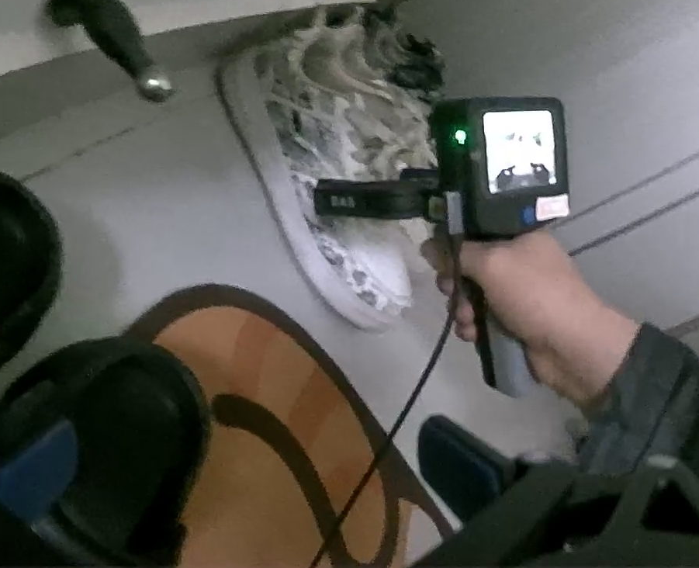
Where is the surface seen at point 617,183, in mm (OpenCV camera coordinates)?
(434, -157, 843)

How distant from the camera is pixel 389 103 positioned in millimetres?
542

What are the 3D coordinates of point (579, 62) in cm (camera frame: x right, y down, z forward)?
(36.1, -33.0, 78.5)

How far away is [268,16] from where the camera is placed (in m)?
0.490

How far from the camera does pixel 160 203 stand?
0.399 m

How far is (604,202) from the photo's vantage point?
863mm

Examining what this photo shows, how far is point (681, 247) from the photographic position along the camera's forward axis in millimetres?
845

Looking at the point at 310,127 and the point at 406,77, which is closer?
the point at 310,127

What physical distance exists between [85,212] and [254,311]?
14.8cm

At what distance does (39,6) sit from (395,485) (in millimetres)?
455

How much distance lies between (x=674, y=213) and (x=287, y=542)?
0.793m

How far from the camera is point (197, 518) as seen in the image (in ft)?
1.037

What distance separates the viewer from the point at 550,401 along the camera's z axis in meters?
0.973

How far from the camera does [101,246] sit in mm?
340

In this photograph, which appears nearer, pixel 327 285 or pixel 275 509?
pixel 275 509

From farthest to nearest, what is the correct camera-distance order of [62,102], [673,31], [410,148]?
[673,31]
[410,148]
[62,102]

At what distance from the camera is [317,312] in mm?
503

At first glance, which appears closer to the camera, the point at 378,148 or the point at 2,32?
the point at 2,32

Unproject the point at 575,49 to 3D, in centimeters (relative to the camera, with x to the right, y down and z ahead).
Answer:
(35.5, -34.8, 77.8)

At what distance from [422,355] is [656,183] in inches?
20.31

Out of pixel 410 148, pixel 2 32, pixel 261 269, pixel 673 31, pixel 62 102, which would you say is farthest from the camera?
pixel 673 31

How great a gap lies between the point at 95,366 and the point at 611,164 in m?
0.833

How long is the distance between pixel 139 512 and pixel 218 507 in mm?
106
